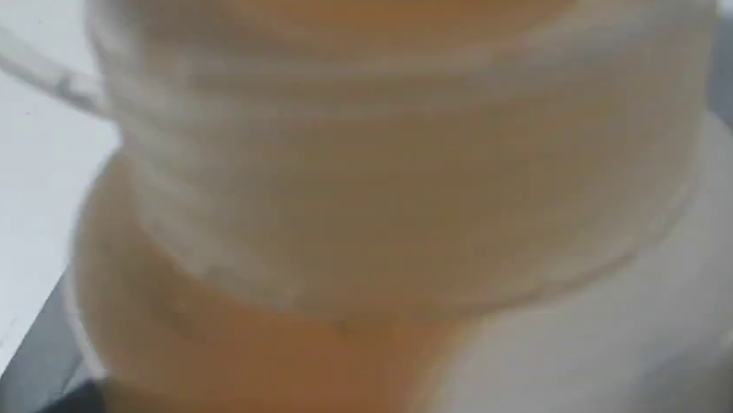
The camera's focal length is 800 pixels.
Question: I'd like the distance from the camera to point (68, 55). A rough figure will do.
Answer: Approx. 0.37 m.

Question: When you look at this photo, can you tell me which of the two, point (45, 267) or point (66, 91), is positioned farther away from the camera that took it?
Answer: Point (45, 267).

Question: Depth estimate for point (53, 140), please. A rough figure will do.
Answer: Approx. 0.41 m.

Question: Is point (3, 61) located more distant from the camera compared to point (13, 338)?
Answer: Nope.

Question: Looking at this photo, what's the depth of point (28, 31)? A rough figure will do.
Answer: Approx. 0.35 m.

